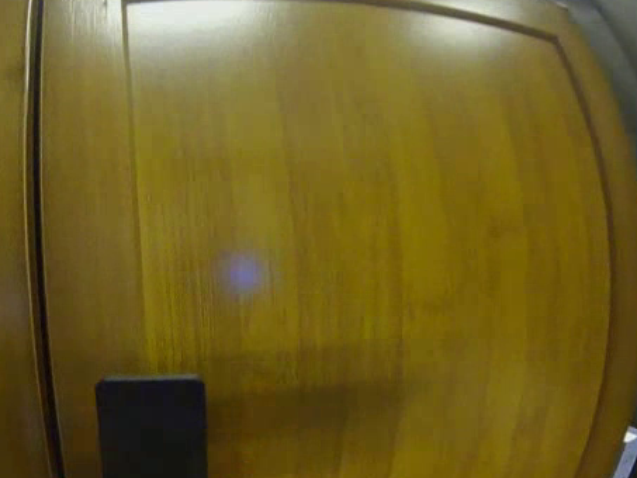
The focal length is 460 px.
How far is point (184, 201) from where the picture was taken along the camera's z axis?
137mm

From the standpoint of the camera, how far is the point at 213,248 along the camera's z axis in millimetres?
139

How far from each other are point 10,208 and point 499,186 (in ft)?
0.598

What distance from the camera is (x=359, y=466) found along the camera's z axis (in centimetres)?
14.9

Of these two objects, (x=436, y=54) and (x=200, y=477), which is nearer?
(x=200, y=477)

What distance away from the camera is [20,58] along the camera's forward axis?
12.6cm

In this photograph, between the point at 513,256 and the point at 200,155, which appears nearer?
the point at 200,155

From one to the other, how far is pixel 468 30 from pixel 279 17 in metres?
0.091

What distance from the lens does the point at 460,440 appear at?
16.4 cm

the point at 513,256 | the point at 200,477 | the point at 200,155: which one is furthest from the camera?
the point at 513,256

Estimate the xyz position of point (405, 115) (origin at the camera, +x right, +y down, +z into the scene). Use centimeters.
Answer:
(3.6, -5.1, 16.4)

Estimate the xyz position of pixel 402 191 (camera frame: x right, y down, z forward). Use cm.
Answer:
(3.1, -1.9, 16.1)

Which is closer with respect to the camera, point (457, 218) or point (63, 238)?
point (63, 238)

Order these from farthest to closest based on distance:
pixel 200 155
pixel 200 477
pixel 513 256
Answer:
pixel 513 256 → pixel 200 155 → pixel 200 477

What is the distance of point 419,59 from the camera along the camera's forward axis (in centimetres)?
17.0

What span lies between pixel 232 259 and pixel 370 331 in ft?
0.179

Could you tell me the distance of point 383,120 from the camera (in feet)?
0.528

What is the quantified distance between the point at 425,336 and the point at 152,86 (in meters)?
0.135

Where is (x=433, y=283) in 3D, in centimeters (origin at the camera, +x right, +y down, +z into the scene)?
(4.3, 1.7, 16.2)

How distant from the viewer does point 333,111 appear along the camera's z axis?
15.5cm

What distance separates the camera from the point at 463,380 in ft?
0.537

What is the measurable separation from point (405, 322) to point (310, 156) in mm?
71

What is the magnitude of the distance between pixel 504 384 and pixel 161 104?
0.579 ft
